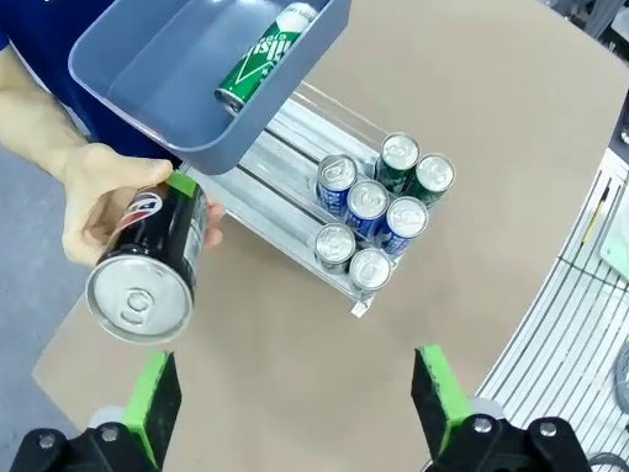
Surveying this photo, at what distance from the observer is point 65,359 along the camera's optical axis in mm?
654

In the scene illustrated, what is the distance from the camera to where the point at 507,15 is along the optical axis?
2.490ft

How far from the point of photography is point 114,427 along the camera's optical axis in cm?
9.2

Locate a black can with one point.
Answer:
(152, 263)

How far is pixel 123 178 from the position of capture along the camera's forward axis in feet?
1.025

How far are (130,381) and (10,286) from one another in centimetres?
135.6

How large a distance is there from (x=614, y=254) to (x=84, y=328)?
1.023 meters

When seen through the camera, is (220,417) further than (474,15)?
No

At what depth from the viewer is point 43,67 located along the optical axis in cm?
47.7

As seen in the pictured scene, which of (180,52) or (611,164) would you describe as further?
(611,164)

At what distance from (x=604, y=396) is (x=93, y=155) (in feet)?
3.164

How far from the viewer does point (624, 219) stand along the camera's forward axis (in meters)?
0.786

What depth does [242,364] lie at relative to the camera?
64.8cm

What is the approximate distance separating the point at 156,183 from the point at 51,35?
0.309 meters

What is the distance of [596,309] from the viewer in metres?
0.771

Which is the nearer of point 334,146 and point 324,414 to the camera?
point 324,414

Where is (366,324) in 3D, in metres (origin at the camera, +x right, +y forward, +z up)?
(0.079, 0.655, -0.133)

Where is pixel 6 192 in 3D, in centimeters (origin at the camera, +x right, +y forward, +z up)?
(-139.1, 166.7, 18.4)
